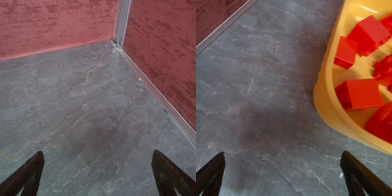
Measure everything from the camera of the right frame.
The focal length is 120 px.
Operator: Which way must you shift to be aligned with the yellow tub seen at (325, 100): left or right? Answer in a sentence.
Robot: Horizontally, the yellow tub seen at (325, 100) is offset from the gripper to the right.
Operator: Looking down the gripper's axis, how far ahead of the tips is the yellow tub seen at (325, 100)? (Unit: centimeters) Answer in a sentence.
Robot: Looking down the gripper's axis, the fingertips are behind the yellow tub seen at (325, 100) by 3.0 cm.
